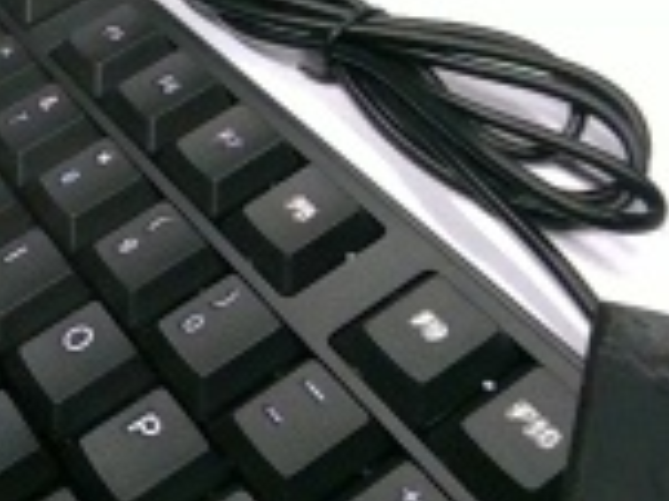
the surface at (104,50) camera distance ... 176 millimeters
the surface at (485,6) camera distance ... 217 millimeters
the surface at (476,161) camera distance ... 178 millimeters
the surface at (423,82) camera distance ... 192 millimeters
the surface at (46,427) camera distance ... 135 millimeters
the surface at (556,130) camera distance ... 182 millimeters
